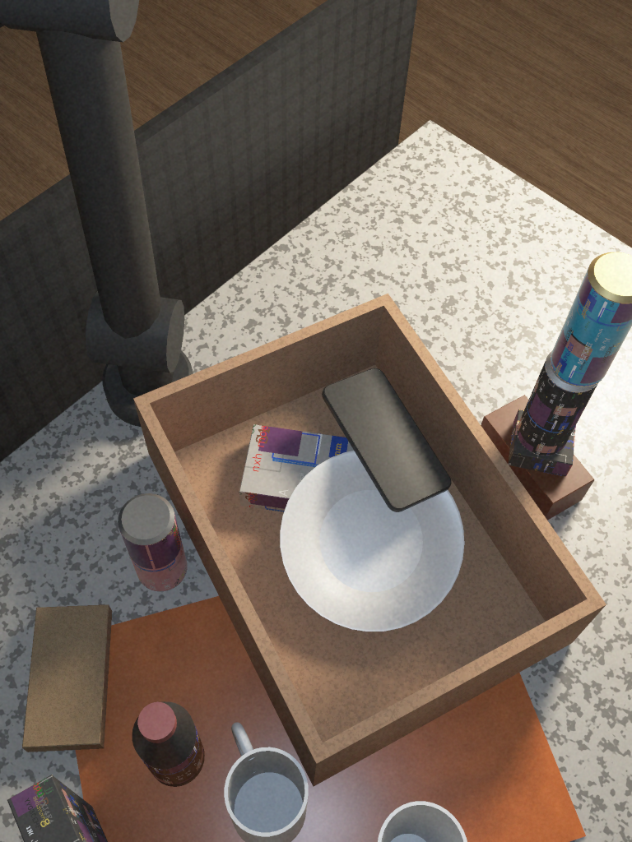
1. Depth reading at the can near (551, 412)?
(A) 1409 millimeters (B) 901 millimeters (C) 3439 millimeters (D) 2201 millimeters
(B) 901 millimeters
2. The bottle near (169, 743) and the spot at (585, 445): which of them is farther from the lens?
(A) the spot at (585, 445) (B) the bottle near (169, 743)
(A) the spot at (585, 445)
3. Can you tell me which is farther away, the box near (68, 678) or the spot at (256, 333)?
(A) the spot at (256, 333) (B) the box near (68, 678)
(A) the spot at (256, 333)
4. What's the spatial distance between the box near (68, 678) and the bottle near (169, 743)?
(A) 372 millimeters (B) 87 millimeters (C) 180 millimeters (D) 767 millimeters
(C) 180 millimeters
